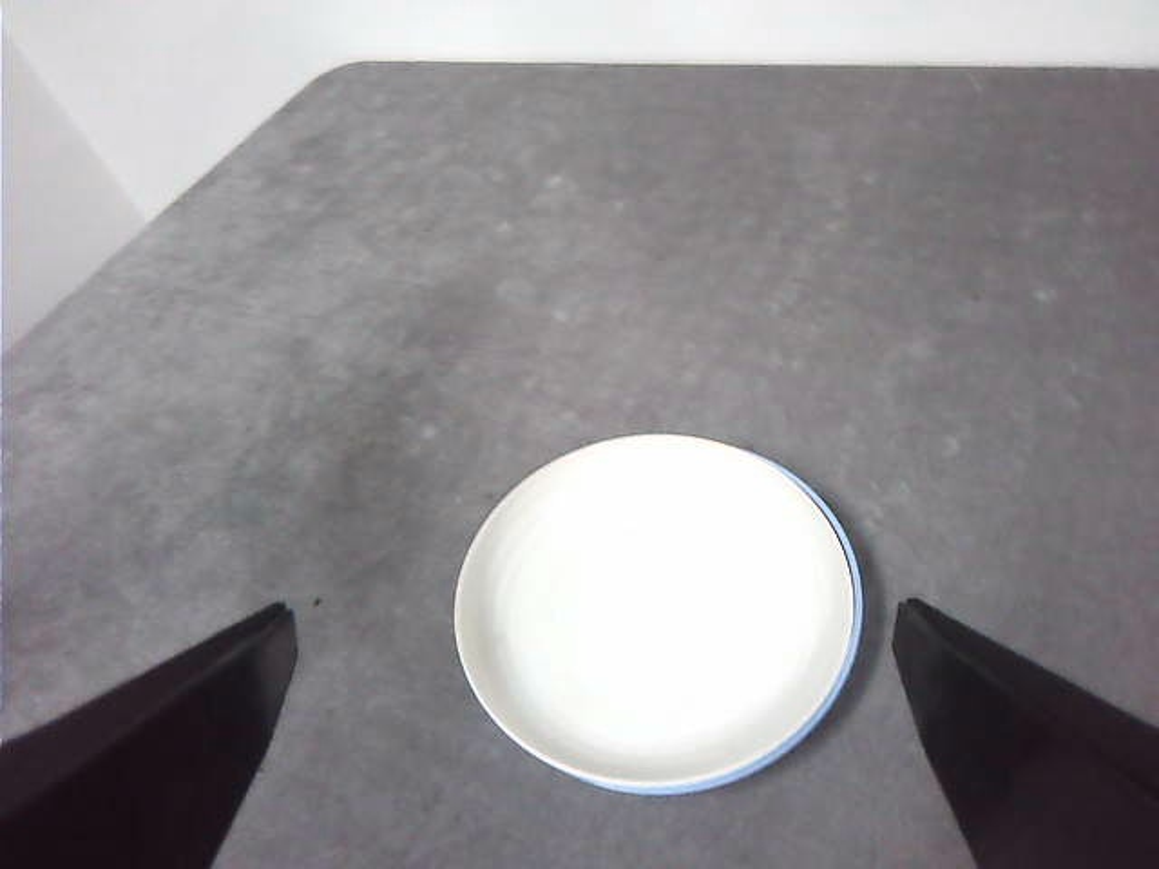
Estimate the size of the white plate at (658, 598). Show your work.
Actual span: about 20.9 cm
Edges: (455, 613), (859, 613)
Apparent span = 859 - 455 = 404 px
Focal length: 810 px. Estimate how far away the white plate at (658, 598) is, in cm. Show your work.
Distance = focal length * actual span / apparent span = 810 * 20.9 / 404 = 41.9 cm
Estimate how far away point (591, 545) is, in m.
0.468
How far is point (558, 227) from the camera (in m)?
0.681
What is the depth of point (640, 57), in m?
0.825
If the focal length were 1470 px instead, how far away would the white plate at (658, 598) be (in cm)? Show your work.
Distance = focal length * actual span / apparent span = 1470 * 20.9 / 404 = 76.0 cm
